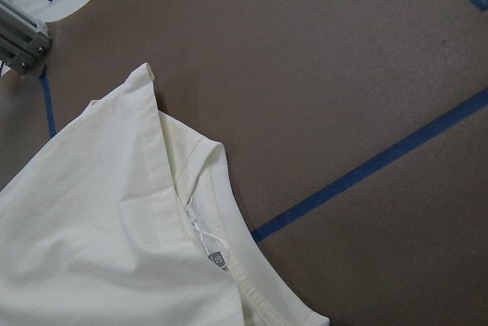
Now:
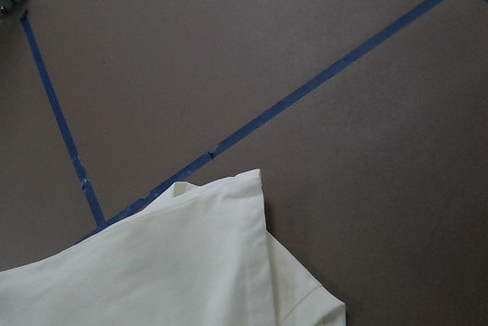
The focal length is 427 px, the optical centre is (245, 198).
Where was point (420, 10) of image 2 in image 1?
[469, 106]
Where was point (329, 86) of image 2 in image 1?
[341, 202]
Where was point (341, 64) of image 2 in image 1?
[358, 173]
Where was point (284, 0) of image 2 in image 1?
[298, 76]
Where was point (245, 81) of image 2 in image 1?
[245, 179]
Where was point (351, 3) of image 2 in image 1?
[379, 87]
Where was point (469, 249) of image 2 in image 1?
out of view
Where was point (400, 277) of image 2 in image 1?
out of view
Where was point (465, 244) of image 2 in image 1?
out of view
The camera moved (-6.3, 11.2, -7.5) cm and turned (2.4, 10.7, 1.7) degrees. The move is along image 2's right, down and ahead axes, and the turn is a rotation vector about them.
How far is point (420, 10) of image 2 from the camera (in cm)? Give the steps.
Same point in image 1: (469, 106)
Lens distortion: small
With the camera's turn undone = (469, 106) rotated by (-2.4, -10.7, -1.7) degrees = (372, 126)
Disparity in y = 126 - 10 = 116 px
Pixels from centre = 126 - 198 = -72 px
Depth = (focal length * move down - pixels from centre * move ahead) / disparity = (427 * 11.2 - (-72) * (-7.5)) / 116 = (4782.4 - 540) / 116 = 4242.4 / 116 = 36.6 cm
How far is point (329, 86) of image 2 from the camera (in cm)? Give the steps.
Same point in image 1: (341, 202)
Lens distortion: small
With the camera's turn undone = (341, 202) rotated by (-2.4, -10.7, -1.7) degrees = (260, 218)
Disparity in y = 218 - 86 = 132 px
Pixels from centre = 218 - 198 = 20 px
Depth = (focal length * move down - pixels from centre * move ahead) / disparity = (427 * 11.2 - 20 * (-7.5)) / 132 = (4782.4 - (-150)) / 132 = 4932.4 / 132 = 37.4 cm
